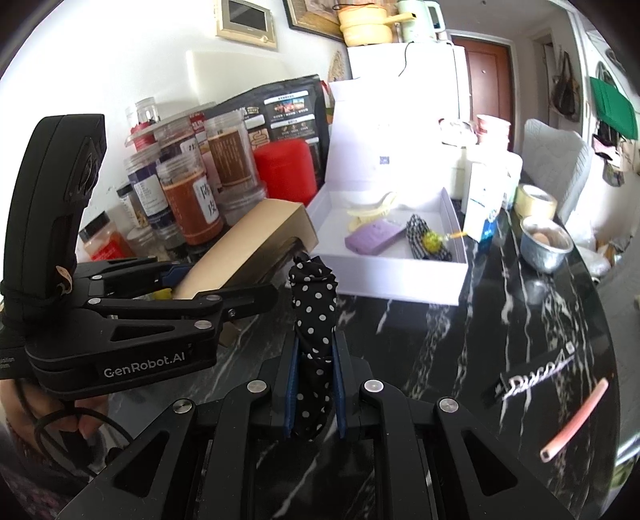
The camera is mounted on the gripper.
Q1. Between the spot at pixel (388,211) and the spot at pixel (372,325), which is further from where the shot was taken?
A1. The spot at pixel (388,211)

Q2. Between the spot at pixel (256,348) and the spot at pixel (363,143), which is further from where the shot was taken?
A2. The spot at pixel (363,143)

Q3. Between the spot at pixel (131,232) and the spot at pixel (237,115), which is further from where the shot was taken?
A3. The spot at pixel (131,232)

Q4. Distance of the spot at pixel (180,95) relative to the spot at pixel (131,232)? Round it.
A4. 29 cm

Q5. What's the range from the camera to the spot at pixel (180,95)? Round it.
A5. 34 cm

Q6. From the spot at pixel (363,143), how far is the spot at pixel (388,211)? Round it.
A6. 15 cm

